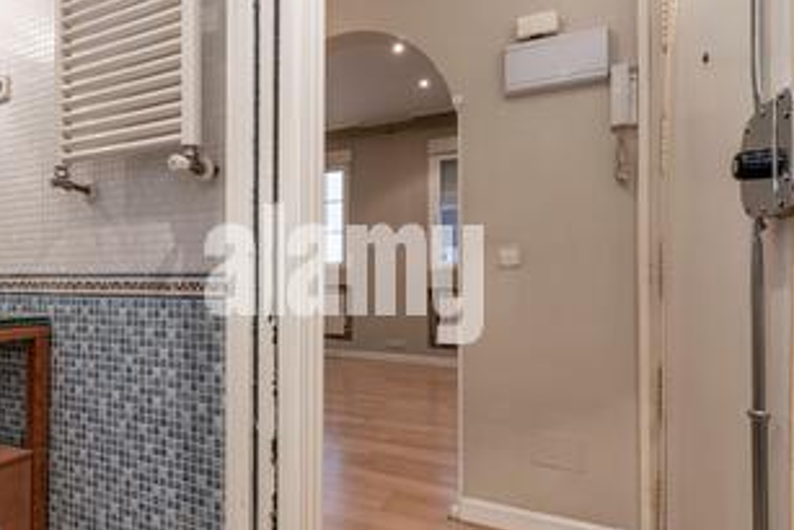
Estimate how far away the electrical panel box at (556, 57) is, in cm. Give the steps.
Opposite edges: (502, 70), (610, 51)
True size ≈ 40.7 cm
Apparent size = sqrt((610 - 502)^2 + (70 - 51)^2) = 110 px
Focal length ≈ 470 px
Depth = focal length * true size / apparent size = 470 * 40.7 / 110 = 173.9 cm
